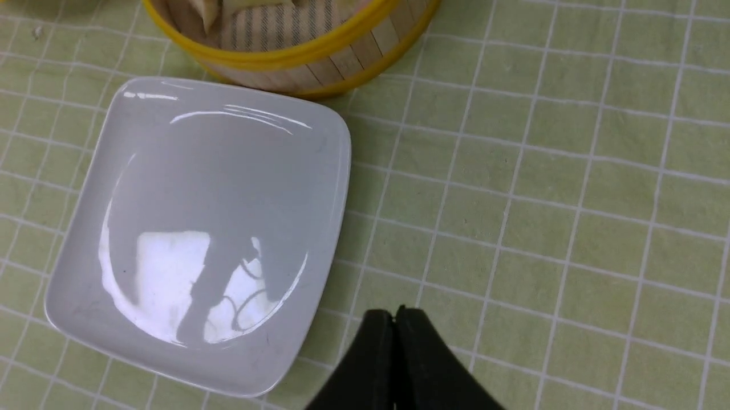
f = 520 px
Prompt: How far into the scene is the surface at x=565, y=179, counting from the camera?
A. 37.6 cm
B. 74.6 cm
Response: A.

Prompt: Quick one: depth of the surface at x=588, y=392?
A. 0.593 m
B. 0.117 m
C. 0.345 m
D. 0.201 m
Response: C.

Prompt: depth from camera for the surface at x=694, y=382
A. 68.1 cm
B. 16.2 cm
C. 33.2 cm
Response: C.

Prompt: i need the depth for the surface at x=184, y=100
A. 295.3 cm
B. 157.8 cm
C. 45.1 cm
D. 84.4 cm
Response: C.

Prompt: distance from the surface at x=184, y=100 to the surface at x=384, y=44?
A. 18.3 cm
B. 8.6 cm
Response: A.

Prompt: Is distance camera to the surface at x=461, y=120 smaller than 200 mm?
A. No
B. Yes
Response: A.

